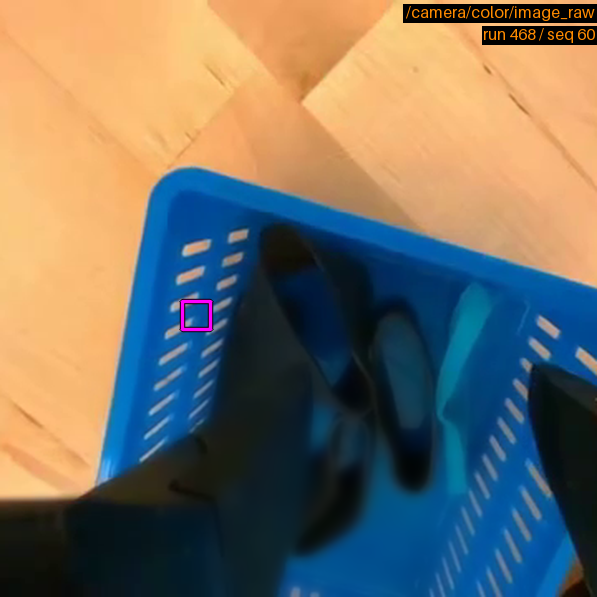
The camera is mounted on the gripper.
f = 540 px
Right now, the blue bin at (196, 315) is 0.07m from the gripper tips.
